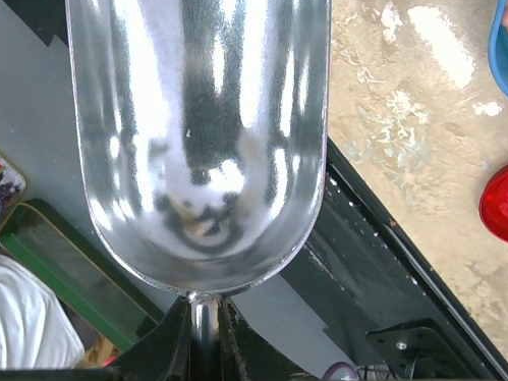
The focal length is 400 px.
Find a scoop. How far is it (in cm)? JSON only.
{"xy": [201, 88], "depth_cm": 10.0}
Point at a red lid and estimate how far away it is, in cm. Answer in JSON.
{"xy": [504, 200], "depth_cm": 25.2}
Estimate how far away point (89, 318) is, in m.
0.668
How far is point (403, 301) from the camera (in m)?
0.354
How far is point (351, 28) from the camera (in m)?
0.230
